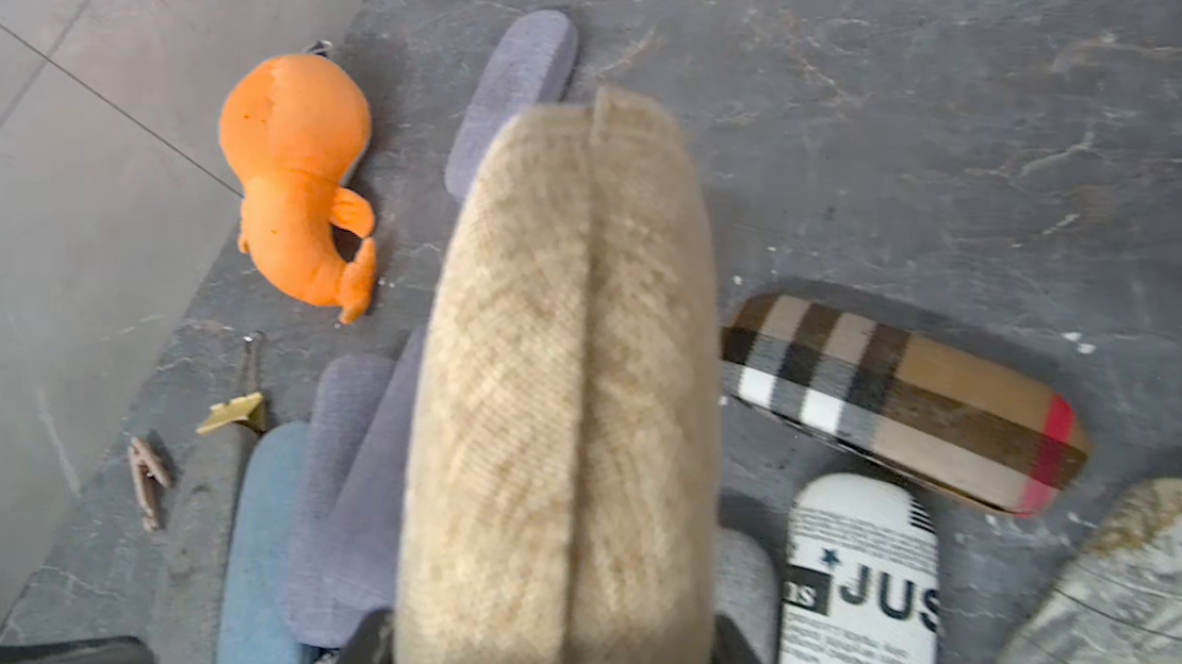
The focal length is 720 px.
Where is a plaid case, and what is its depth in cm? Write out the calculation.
Pixel: (939, 414)
Edge pixels: (880, 463), (927, 339)
Span in the image = sqrt((927 - 880)^2 + (463 - 339)^2) = 133 px
True span: about 5.9 cm
Distance = focal length * true span / span in the image = 720 * 5.9 / 133 = 31.9 cm
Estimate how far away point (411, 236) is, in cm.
55.8
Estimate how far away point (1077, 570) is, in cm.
28.1
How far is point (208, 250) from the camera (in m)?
0.719
